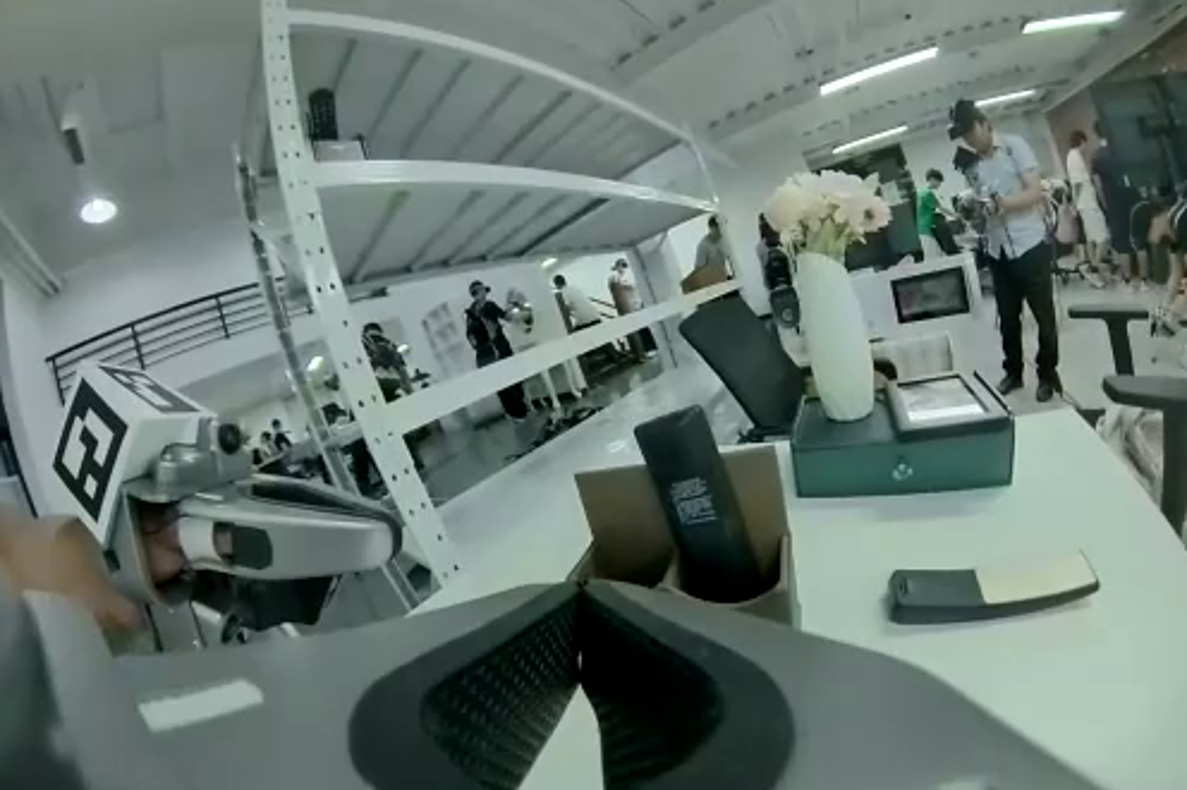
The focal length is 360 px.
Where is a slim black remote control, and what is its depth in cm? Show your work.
Pixel: (699, 503)
Edges: (667, 521), (735, 497)
Apparent size = √((735 - 667)² + (521 - 497)²) = 72 px
Actual size ≈ 4.9 cm
Distance = focal length × actual size / apparent size = 360 × 4.9 / 72 = 24.5 cm
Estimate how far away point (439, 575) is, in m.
0.529
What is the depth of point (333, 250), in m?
0.745
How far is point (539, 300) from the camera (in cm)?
434.8
